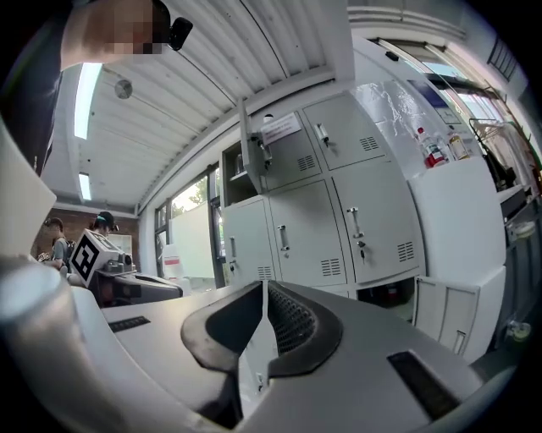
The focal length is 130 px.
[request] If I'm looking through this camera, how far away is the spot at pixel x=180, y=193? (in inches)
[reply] 95.9
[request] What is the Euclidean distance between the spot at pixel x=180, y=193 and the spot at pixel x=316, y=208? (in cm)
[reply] 290.0
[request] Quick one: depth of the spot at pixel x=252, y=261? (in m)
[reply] 0.603
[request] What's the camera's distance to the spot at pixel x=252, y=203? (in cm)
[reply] 64.3
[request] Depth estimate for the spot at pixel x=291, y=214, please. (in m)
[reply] 0.545
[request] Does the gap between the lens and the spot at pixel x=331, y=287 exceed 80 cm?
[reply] Nope.
